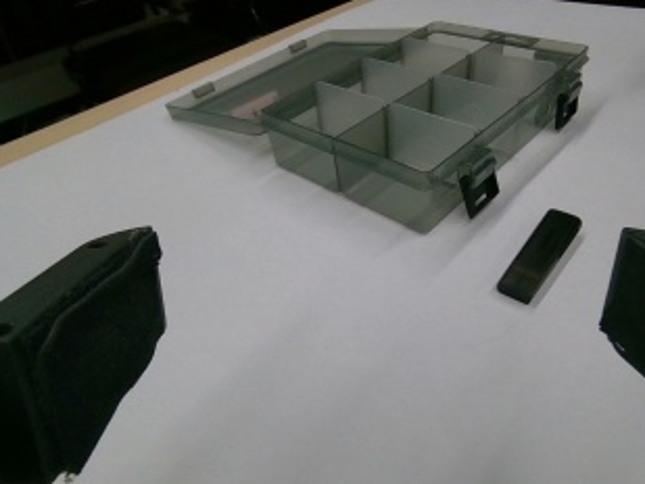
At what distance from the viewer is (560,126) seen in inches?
11.84

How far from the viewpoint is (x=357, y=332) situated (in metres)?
0.203

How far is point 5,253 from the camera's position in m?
0.280

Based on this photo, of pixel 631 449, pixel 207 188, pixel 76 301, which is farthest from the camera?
pixel 207 188

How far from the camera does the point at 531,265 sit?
208 millimetres

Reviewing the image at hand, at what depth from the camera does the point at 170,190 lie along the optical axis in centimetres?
31.0

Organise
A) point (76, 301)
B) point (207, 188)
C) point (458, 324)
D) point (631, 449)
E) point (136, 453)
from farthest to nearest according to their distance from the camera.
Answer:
point (207, 188) > point (458, 324) > point (136, 453) > point (631, 449) > point (76, 301)

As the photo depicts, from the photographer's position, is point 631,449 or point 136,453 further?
point 136,453

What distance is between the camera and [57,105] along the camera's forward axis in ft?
4.637

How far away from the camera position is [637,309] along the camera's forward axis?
0.224 ft

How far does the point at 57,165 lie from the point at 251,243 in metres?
0.195

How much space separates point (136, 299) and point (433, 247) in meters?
0.180

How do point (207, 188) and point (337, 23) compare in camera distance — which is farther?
point (337, 23)

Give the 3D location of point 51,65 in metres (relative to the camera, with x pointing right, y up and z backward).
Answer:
(-0.771, 0.503, -1.334)

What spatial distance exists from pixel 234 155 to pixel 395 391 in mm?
219

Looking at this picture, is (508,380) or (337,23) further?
(337,23)

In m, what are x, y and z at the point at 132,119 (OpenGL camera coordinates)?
(-0.163, 0.106, -0.401)

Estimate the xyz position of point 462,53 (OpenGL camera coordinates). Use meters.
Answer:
(0.103, 0.139, -0.327)

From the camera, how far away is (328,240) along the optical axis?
0.826ft

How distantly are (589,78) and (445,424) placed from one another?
33.2 centimetres

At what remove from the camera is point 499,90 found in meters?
0.269

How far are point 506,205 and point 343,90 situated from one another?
0.127 meters

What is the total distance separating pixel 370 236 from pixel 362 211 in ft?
0.076
